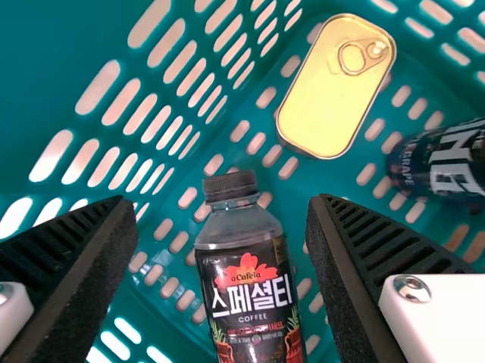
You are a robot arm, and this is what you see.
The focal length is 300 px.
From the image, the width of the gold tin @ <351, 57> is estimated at 0.055 meters.
